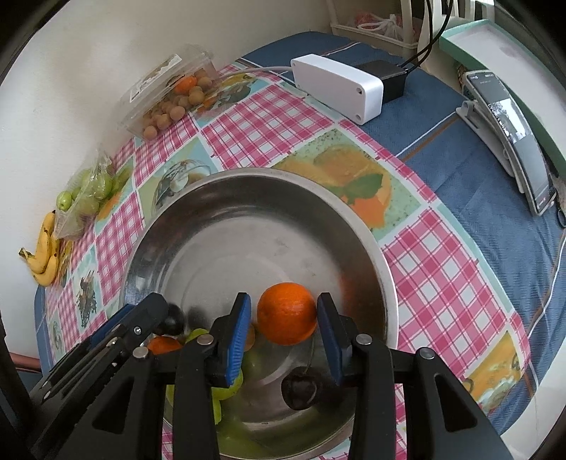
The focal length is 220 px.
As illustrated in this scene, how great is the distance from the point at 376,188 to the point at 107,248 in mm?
349

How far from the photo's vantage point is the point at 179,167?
0.238 meters

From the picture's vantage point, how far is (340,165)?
0.586 feet

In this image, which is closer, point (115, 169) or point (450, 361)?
point (450, 361)

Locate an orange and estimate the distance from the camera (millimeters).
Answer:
(287, 313), 119 millimeters

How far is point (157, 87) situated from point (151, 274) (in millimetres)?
257

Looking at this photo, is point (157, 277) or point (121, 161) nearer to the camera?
point (157, 277)

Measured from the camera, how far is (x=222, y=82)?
0.289 meters

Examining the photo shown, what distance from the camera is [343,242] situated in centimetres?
13.7

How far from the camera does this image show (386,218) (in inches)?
6.03

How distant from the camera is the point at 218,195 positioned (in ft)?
0.587

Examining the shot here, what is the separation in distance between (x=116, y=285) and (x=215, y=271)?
0.537 feet

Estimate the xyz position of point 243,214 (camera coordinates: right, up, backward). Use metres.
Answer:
(-0.032, 0.024, -0.183)

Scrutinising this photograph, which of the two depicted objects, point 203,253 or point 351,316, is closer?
point 351,316

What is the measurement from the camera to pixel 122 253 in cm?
22.9

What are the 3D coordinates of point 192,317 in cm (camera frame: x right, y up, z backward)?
(-7.9, -6.6, -17.4)

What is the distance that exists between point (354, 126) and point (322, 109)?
1.81 inches

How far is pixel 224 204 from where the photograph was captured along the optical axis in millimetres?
183
